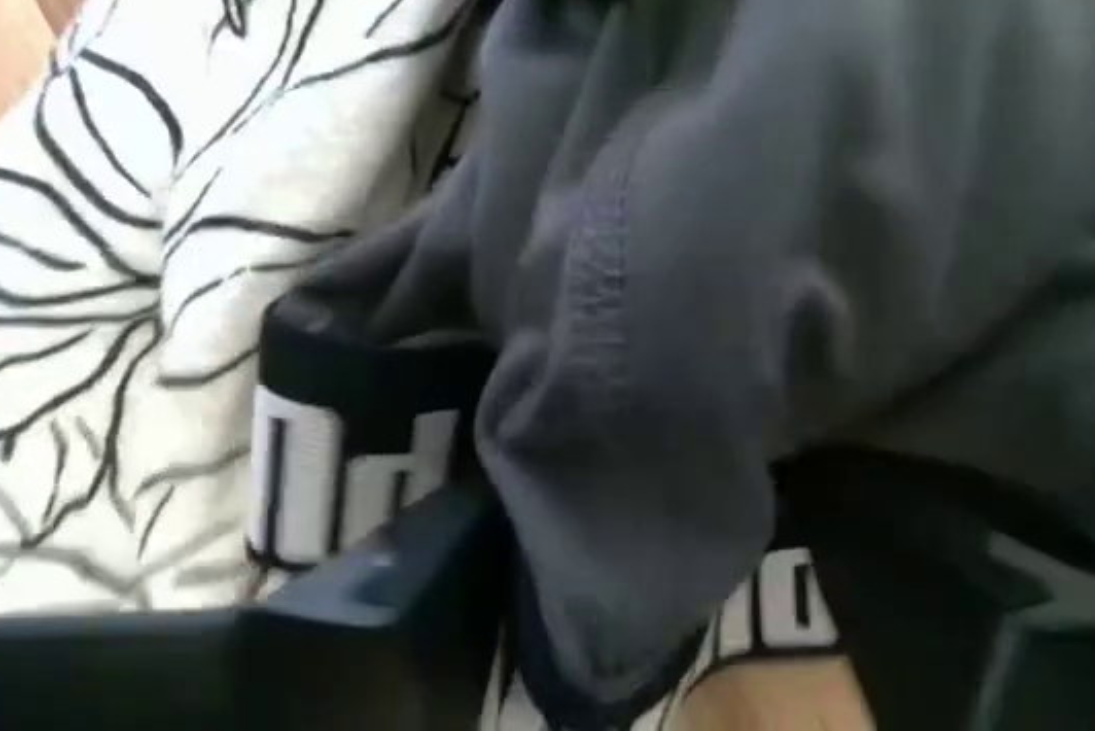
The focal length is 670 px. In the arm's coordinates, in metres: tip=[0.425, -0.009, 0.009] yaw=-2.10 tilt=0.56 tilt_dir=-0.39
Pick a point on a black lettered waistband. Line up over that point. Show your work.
Black lettered waistband: at (320, 474)
Spot straight below the gripper: (674, 474)
Error right in the picture ≈ -0.049 m
Error up in the picture ≈ -0.001 m
Picture right, in the arm's axes = (cos(yaw), sin(yaw)) = (cos(-2.10), sin(-2.10)) = (-0.505, -0.863)
Picture up, in the arm's axes = (-sin(yaw), cos(yaw)) = (0.863, -0.505)
Move = error right × picture right + error up × picture up = -0.049 × (-0.505, -0.863) + (-0.001) × (0.863, -0.505) = (0.024, 0.043) m
Target = tip + move = (0.425, -0.009) + (0.024, 0.043) = (0.449, 0.034) m
Distance to move = √(0.024² + 0.043²) = 0.049 m
Lined up already (within 0.02 m)? 0.049 ≥ 0.02, so no
